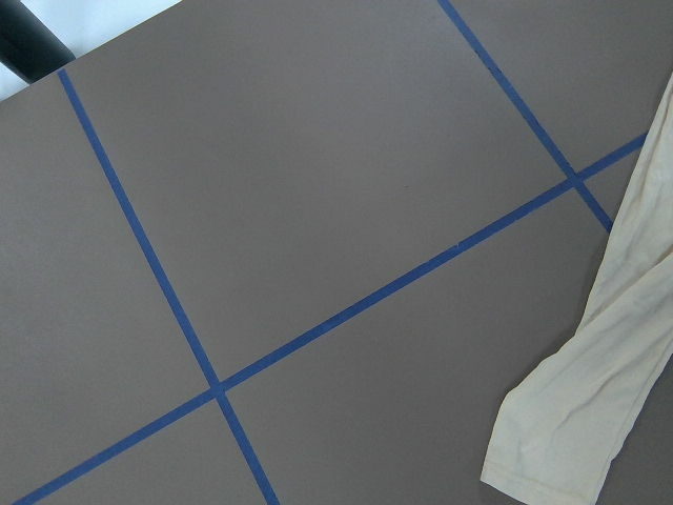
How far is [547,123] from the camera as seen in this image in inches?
19.33

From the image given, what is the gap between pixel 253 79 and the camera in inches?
20.66

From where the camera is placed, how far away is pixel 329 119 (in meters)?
0.51

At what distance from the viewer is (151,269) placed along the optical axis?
1.611 feet

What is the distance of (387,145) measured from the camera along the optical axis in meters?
0.50

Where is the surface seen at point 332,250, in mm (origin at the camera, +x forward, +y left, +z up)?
(481, 4, 4)

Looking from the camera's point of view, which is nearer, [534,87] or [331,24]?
[534,87]

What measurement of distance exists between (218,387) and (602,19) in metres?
0.54

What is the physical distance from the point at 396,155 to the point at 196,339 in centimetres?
27.0

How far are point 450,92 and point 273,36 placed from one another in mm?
201

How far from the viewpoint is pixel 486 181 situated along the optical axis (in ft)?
1.59

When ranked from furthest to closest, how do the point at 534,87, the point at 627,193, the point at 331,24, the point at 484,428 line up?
the point at 331,24 → the point at 534,87 → the point at 627,193 → the point at 484,428

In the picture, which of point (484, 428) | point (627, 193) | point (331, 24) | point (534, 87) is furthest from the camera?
point (331, 24)

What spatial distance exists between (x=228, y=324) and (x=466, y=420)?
238 millimetres

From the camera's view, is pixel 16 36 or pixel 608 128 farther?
pixel 16 36

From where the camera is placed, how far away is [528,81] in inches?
19.74

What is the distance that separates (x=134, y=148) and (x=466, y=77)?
357 mm

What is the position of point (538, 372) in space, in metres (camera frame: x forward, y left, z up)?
(0.437, -0.180, -0.105)

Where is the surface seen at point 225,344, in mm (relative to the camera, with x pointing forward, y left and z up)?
(471, 107, -86)

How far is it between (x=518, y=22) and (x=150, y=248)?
0.45m

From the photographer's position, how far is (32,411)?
1.545ft

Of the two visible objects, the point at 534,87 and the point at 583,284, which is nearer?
the point at 583,284

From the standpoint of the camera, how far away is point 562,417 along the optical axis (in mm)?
431
